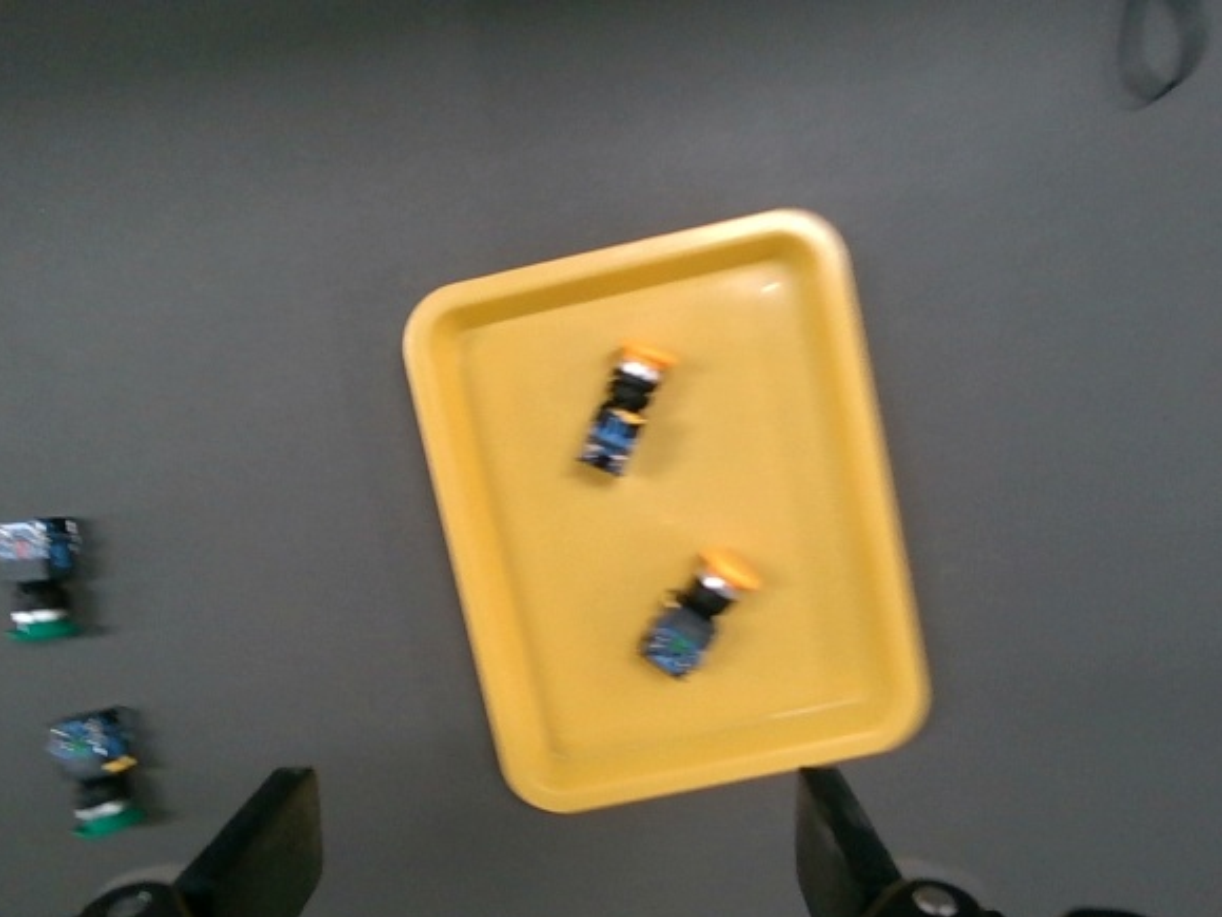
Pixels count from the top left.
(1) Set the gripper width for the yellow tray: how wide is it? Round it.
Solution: The width of the yellow tray is 0.27 m.
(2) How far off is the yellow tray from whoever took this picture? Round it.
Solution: From the lens, the yellow tray is about 0.51 m away.
